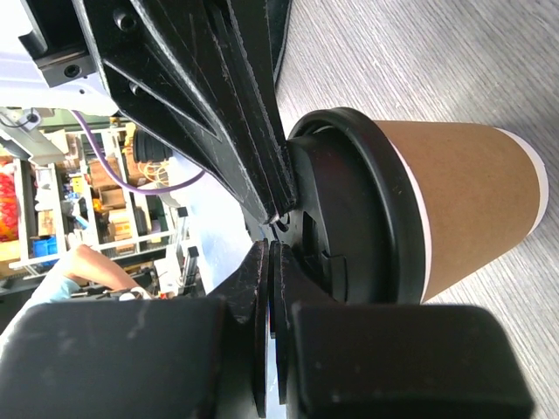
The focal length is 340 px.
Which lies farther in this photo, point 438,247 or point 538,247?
point 538,247

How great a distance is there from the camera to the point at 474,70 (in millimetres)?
164

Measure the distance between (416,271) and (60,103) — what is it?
431mm

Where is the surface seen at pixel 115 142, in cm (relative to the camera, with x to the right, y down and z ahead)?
(-185.9, -74.9, 382.9)

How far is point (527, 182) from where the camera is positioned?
0.442 feet

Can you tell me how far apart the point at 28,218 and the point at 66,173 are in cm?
62.8

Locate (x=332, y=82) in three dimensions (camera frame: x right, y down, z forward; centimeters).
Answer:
(4.0, -9.9, 26.6)

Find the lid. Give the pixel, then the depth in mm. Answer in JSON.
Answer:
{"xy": [349, 214], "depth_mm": 100}

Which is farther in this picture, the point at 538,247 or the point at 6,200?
the point at 6,200

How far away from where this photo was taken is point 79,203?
3.625 meters

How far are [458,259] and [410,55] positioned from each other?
137mm

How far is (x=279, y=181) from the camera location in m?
0.119

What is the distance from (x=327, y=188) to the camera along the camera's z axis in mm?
102

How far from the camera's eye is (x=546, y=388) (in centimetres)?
16.1

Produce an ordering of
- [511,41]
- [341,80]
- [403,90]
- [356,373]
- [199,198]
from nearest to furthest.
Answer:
[356,373] → [511,41] → [403,90] → [341,80] → [199,198]

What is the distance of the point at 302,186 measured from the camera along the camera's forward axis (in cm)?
11.6

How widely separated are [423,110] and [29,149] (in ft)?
2.809

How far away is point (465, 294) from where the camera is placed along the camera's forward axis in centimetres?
19.2
